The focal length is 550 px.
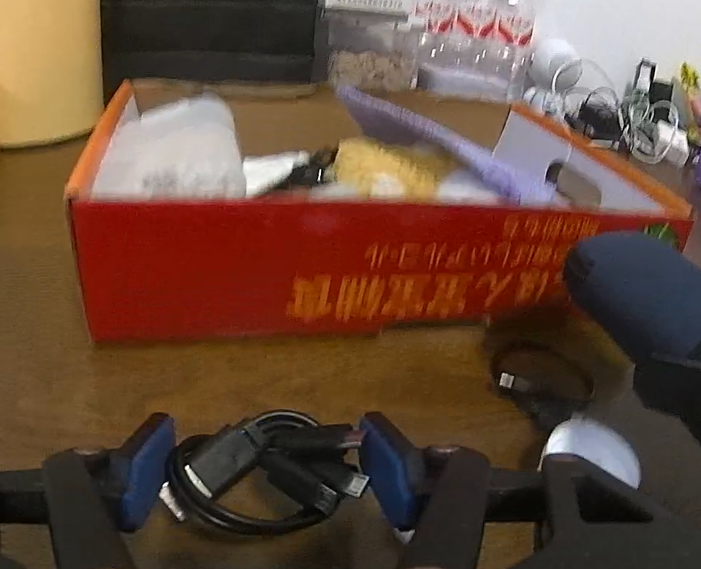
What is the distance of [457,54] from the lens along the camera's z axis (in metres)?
0.68

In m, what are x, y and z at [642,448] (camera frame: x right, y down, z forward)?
(0.134, 0.072, 0.213)

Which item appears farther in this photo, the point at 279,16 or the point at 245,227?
the point at 279,16

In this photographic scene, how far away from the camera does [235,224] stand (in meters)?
0.20

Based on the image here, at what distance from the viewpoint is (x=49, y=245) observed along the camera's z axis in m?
0.29

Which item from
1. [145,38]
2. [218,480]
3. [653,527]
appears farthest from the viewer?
[145,38]

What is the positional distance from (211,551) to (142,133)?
193 mm

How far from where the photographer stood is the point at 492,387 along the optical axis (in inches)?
9.24

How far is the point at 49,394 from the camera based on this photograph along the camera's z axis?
0.626 ft

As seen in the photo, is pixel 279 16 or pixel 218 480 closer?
pixel 218 480

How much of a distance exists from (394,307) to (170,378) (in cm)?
10.3

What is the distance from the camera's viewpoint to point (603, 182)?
1.149 feet

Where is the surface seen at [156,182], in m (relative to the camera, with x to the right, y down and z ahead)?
(-0.082, -0.044, 0.219)

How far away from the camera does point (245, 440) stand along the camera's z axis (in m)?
0.14

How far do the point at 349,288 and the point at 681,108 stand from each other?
0.86 meters

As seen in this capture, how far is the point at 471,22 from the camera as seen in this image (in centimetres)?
65.7

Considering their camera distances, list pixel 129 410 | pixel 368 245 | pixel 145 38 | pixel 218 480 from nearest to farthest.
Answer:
1. pixel 218 480
2. pixel 129 410
3. pixel 368 245
4. pixel 145 38

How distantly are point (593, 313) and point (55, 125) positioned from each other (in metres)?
0.46

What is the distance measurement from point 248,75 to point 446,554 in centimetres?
59.2

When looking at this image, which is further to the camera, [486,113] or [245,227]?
[486,113]

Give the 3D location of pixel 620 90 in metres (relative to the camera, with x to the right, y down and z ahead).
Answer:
(0.466, -0.321, 0.800)

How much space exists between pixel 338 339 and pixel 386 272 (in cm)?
3.9

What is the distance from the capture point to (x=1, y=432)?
169 millimetres
